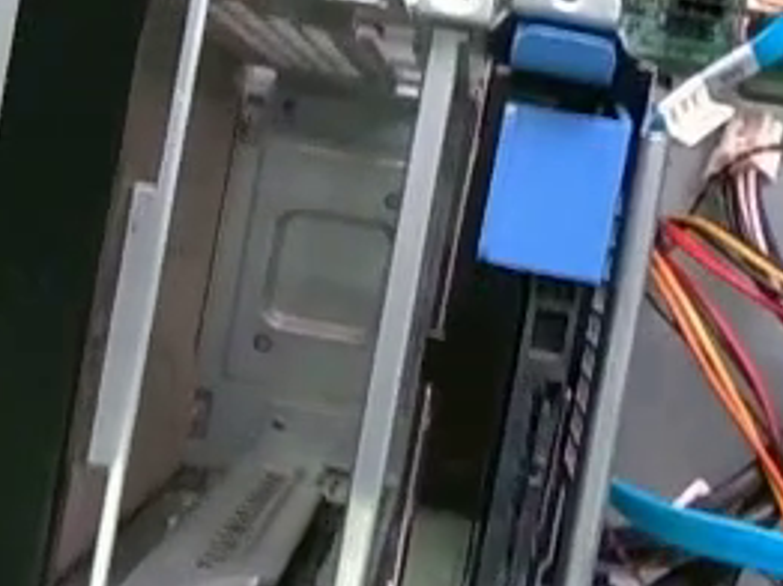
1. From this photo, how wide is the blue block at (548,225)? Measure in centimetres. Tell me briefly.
About 2.2 centimeters.
